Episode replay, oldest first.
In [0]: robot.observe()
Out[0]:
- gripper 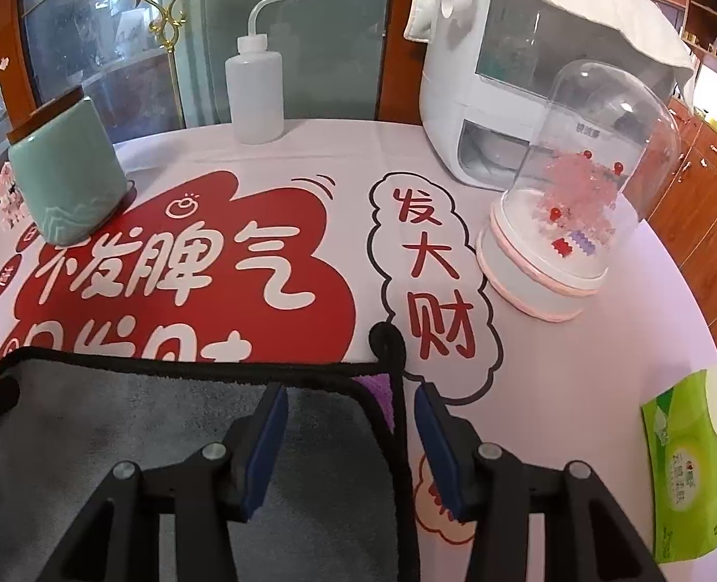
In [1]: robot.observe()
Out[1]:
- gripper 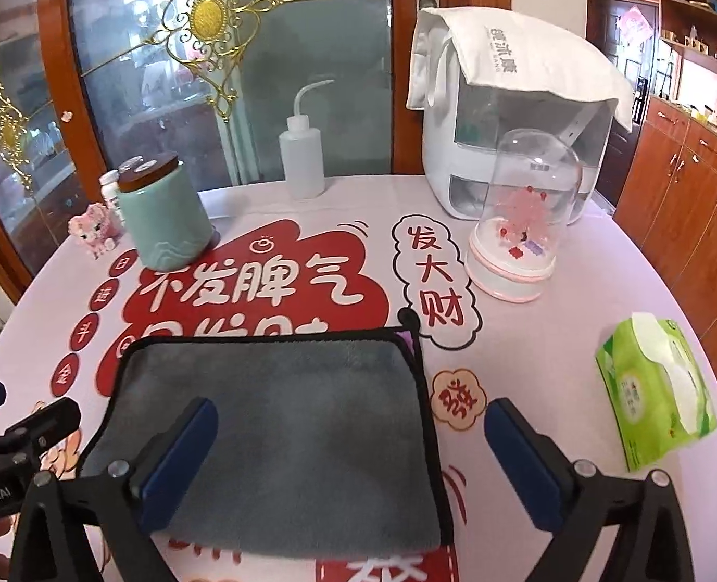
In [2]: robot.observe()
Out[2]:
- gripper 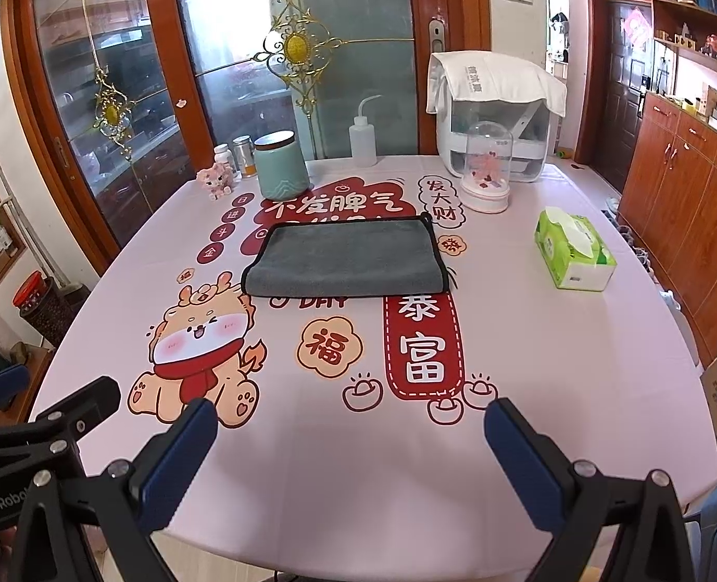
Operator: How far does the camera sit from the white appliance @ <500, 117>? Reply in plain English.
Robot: About 577 mm.
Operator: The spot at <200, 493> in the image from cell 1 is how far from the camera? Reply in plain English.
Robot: The spot at <200, 493> in the image from cell 1 sits about 174 mm away.
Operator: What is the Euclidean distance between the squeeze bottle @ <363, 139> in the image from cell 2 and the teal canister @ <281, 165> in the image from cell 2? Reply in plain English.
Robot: Roughly 228 mm.
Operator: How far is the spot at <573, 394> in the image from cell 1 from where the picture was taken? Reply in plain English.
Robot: That's 237 mm.
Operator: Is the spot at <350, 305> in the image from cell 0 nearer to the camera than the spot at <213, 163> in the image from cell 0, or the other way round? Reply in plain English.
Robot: The spot at <350, 305> in the image from cell 0 sits closer.
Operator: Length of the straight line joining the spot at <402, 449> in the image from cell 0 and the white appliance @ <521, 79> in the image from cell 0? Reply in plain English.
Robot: The distance is about 286 mm.
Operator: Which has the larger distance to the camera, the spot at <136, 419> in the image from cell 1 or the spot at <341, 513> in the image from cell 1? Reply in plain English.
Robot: It would be the spot at <136, 419> in the image from cell 1.
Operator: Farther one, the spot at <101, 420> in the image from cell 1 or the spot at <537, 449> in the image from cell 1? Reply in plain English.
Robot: The spot at <101, 420> in the image from cell 1 lies farther out.
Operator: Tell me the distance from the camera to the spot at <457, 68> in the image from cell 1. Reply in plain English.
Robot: Estimated at 267 mm.
